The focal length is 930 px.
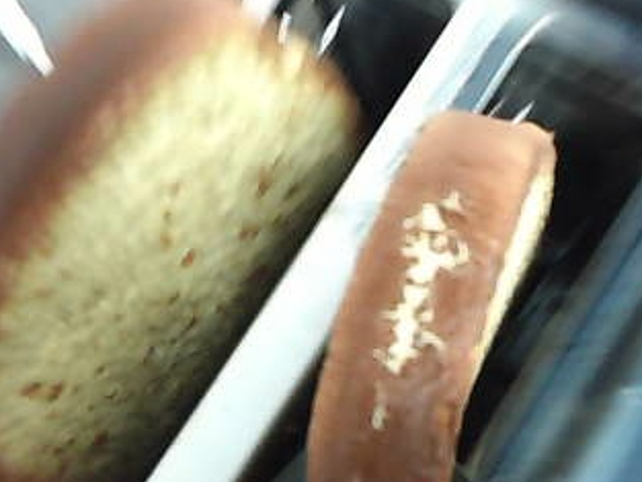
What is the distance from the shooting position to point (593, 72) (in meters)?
0.19

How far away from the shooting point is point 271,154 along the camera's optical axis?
207 mm

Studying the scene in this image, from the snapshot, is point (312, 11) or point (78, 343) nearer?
point (78, 343)

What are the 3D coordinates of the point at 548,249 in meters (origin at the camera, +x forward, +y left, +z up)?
(0.188, -0.047, -0.002)

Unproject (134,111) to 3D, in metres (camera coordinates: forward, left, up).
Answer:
(0.173, 0.034, 0.023)

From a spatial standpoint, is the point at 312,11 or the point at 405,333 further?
the point at 312,11

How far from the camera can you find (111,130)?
17.1 centimetres

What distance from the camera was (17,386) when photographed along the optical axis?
0.18 metres

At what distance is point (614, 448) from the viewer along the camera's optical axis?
0.17m

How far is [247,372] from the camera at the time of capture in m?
0.20

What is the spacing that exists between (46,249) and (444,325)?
9.9 cm

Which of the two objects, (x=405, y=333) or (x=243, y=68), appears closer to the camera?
(x=405, y=333)

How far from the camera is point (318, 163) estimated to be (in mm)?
212

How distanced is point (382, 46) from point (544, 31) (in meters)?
0.04

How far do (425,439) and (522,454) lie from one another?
0.292ft

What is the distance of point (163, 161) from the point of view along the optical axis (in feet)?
0.61

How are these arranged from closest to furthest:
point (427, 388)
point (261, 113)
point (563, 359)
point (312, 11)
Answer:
point (427, 388) < point (563, 359) < point (261, 113) < point (312, 11)

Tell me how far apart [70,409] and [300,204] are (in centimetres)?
6.7

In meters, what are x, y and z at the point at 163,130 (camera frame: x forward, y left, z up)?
(0.180, 0.030, 0.021)

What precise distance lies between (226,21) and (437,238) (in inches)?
4.00

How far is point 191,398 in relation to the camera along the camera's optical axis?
21.8 centimetres

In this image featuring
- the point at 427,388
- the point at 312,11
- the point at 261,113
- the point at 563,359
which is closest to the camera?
the point at 427,388
